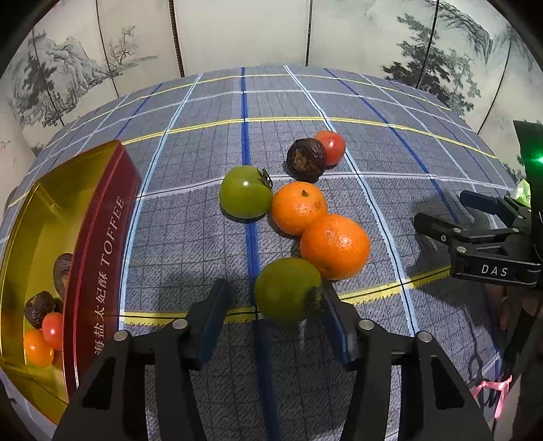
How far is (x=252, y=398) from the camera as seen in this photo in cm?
8.9

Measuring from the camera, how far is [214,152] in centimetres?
19.6

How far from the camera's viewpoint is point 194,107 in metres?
0.263

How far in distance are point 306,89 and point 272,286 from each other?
346 mm

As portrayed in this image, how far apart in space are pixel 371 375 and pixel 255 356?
0.074m

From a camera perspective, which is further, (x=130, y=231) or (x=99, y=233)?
(x=130, y=231)

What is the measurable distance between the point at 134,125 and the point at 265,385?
36.9 centimetres

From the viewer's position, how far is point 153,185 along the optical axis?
0.569 feet

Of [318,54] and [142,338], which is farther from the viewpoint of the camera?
[318,54]

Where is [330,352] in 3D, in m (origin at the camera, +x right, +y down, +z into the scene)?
(0.034, 0.072, 0.104)

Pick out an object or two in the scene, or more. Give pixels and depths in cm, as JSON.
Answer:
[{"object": "dark fruit", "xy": [306, 159], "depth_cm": 15.7}, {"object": "oranges", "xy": [334, 246], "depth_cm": 10.1}, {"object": "toffee tin", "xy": [102, 237], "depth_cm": 10.9}, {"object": "green tomatoes", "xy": [245, 196], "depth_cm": 13.0}]

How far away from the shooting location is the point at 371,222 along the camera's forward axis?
153 mm

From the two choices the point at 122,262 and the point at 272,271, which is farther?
the point at 122,262

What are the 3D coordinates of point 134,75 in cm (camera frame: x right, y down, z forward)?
(-63.6, -71.2, 60.0)

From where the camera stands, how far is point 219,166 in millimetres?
184

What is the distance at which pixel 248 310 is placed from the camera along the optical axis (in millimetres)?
117

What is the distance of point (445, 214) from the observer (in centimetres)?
16.0

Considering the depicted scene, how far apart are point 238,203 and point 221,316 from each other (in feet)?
0.232
